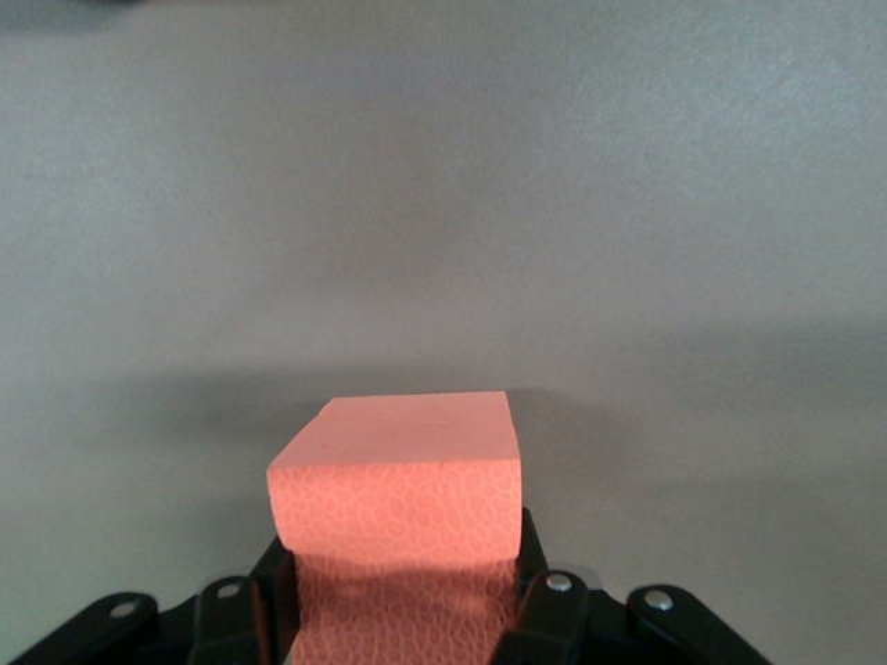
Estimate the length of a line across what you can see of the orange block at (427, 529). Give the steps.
True span ≈ 5.6 cm
Endpoints: (280, 536), (521, 526)
Apparent span = √((521 - 280)² + (536 - 526)²) = 241 px
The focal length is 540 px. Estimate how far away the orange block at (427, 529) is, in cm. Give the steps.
Depth = focal length · true span / apparent span = 540 · 5.6 / 241 = 12.5 cm
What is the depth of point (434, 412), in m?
0.163
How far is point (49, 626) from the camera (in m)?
0.257
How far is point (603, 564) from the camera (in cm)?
22.0
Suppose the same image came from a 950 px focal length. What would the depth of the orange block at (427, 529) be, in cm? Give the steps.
Depth = focal length · true span / apparent span = 950 · 5.6 / 241 = 22.1 cm
